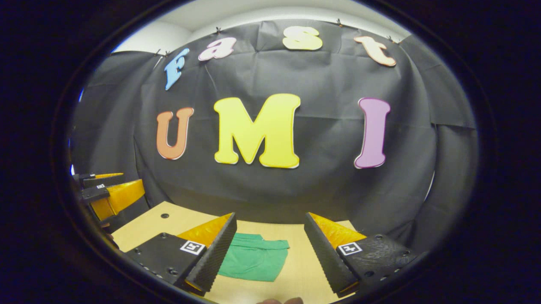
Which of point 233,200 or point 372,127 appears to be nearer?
point 372,127

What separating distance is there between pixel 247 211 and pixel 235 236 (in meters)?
0.149

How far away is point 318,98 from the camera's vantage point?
0.449 meters

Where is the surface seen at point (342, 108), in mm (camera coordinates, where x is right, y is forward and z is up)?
(260, 430, 181)

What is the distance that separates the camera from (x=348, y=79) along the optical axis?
1.378ft

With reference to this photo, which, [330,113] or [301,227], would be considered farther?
[301,227]

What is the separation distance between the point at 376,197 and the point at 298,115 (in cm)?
53.8

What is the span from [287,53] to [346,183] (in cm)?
67.5

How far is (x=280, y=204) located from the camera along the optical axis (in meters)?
0.535

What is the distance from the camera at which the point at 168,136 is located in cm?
57.8

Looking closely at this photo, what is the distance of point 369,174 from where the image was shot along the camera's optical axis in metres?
0.440

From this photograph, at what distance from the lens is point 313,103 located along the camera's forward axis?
0.452 m

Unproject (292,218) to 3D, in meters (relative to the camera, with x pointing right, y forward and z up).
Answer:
(0.102, 0.565, -0.350)

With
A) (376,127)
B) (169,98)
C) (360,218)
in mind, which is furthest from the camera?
(169,98)

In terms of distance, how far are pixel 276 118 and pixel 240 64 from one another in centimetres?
34.6

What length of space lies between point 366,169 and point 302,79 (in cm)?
47.0

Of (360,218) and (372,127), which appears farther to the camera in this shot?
(360,218)

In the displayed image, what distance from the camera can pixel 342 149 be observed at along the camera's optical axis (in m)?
0.442

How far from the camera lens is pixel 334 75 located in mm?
431

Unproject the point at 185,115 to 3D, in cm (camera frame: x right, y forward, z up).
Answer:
(-41.0, 55.1, 20.5)

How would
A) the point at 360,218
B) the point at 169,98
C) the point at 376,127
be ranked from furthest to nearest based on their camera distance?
the point at 169,98
the point at 360,218
the point at 376,127

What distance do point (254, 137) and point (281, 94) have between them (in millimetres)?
212

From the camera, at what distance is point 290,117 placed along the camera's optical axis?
46.9cm
